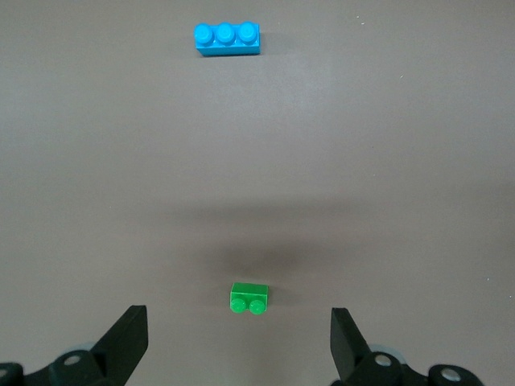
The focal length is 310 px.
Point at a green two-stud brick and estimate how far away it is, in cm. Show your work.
Position in the image: (250, 298)
Opposite edges: (230, 297), (267, 300)
Apparent span = √((267 - 230)² + (300 - 297)²) = 37 px
True span ≈ 6.1 cm
Distance from the camera = focal length · true span / apparent span = 310 · 6.1 / 37 = 51.1 cm
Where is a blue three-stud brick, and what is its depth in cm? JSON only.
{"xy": [228, 39], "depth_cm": 44.8}
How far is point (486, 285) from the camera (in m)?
0.542
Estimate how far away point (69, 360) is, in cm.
10.3
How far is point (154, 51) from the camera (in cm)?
49.3
